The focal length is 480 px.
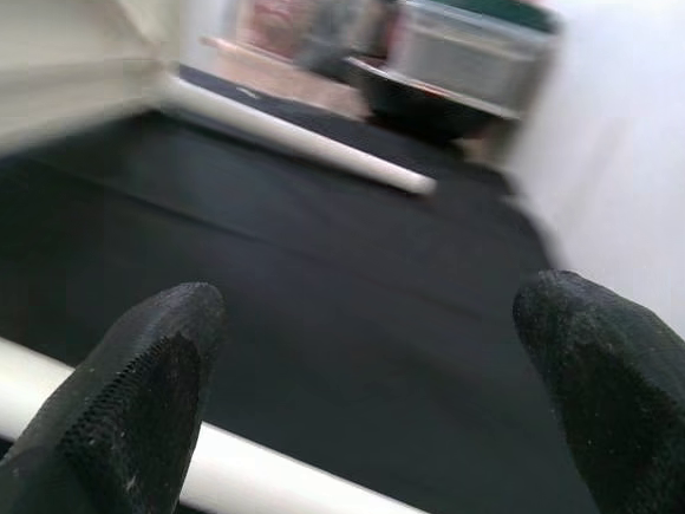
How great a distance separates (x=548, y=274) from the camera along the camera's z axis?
0.311ft

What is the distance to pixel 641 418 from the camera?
0.067 meters

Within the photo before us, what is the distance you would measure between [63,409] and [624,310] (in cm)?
8.3

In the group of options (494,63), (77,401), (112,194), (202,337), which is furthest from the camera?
(494,63)

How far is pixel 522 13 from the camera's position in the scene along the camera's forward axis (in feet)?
2.892

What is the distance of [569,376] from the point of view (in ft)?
0.270

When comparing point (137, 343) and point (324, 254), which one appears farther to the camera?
point (324, 254)

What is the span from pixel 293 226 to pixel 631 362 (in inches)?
17.34

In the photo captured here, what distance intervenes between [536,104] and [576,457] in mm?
858

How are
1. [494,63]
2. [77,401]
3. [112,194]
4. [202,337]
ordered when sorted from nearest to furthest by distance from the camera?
[77,401]
[202,337]
[112,194]
[494,63]

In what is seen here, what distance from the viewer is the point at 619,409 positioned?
71 millimetres

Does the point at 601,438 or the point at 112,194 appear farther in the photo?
the point at 112,194

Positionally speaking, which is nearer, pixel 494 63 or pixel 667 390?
pixel 667 390

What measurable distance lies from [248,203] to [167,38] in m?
0.268

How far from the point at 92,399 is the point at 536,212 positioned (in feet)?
2.409

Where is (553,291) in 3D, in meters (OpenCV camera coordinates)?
(0.039, 0.006, 0.090)

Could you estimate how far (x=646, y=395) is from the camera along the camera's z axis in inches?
2.57

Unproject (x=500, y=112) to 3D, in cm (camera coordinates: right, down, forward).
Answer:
(30.4, -27.8, 91.5)

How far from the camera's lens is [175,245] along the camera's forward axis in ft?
1.331

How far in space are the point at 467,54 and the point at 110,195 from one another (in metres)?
0.705

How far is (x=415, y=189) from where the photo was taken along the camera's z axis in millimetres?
682

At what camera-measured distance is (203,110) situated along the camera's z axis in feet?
2.076

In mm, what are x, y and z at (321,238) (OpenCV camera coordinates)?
(-21, -20, 491)
